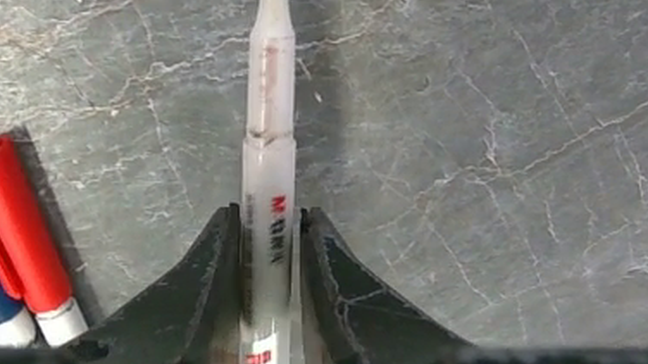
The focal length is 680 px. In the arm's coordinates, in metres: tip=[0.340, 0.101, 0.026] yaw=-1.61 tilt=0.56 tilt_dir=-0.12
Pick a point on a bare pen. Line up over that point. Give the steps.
Bare pen: at (271, 83)
Spot straight below the gripper: (270, 230)
Offset right in the image ≈ 0.000 m
Offset up in the image ≈ 0.036 m
Image right, in the arm's axes = (cos(yaw), sin(yaw)) = (cos(-1.61), sin(-1.61)) = (-0.039, -0.999)
Image up, in the arm's axes = (-sin(yaw), cos(yaw)) = (0.999, -0.039)
Move = offset right × image right + offset up × image up = 0.000 × (-0.039, -0.999) + 0.036 × (0.999, -0.039) = (0.036, -0.001) m
Target = tip + move = (0.340, 0.101) + (0.036, -0.001) = (0.376, 0.100) m
Length of the move = √(0.036² + (-0.001)²) = 0.036 m
Lined up to begin with (within 0.02 m)? 0.036 ≥ 0.02, so no
